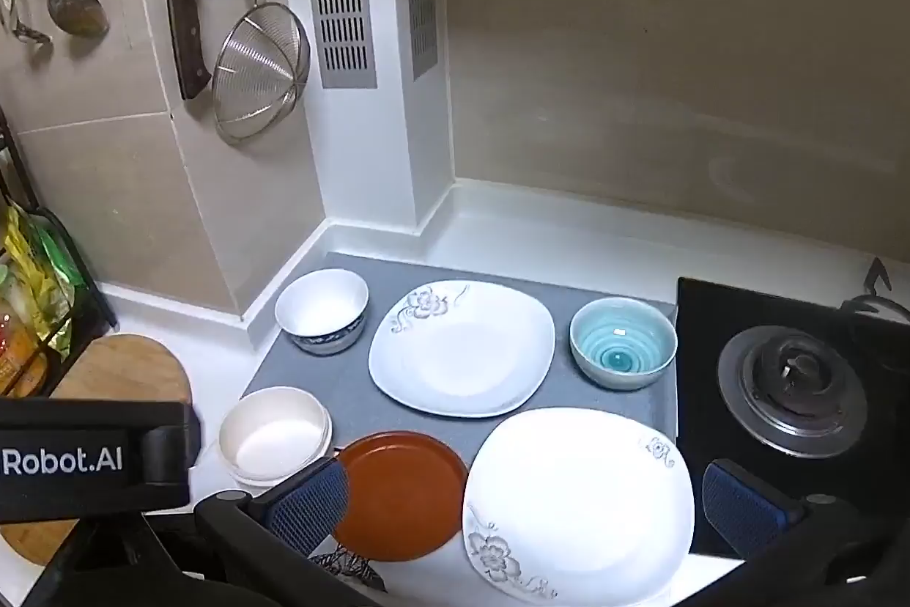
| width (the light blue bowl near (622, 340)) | 12.3 centimetres |
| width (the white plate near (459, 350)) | 20.8 centimetres |
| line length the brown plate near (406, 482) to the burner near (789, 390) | 42.7 centimetres |
